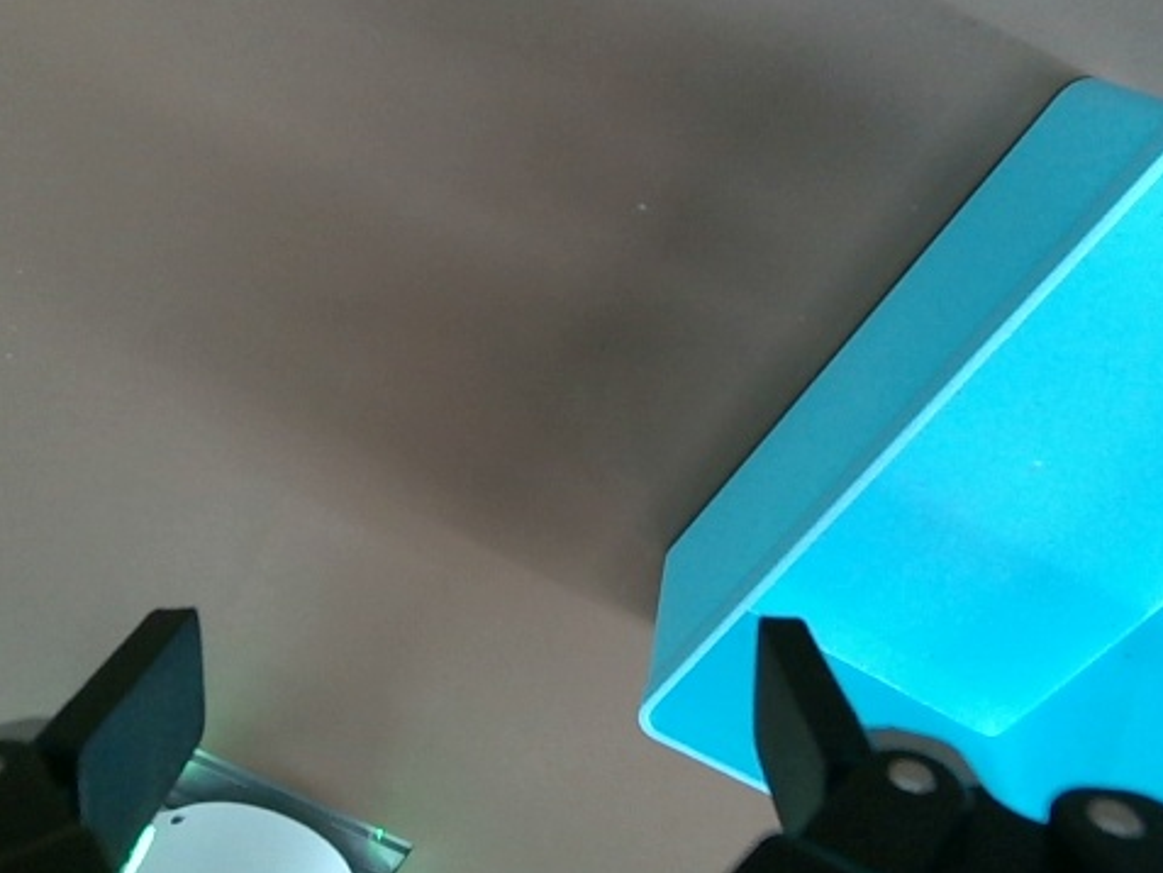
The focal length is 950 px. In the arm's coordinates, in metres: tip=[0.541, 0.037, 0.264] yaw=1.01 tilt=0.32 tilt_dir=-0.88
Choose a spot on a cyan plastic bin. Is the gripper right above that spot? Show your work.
Cyan plastic bin: at (1034, 510)
Spot straight below the gripper: (582, 178)
Offset right in the image ≈ 0.220 m
Offset up in the image ≈ -0.159 m
Image right, in the arm's axes = (cos(yaw), sin(yaw)) = (cos(1.01), sin(1.01)) = (0.532, 0.847)
Image up, in the arm's axes = (-sin(yaw), cos(yaw)) = (-0.847, 0.532)
Move = offset right × image right + offset up × image up = 0.220 × (0.532, 0.847) + (-0.159) × (-0.847, 0.532) = (0.252, 0.102) m
New position = tip + move = (0.541, 0.037) + (0.252, 0.102) = (0.793, 0.139) m
Distance to move = √(0.252² + 0.102²) = 0.272 m
Lined up (within 0.02 m)? 0.272 ≥ 0.02, so no
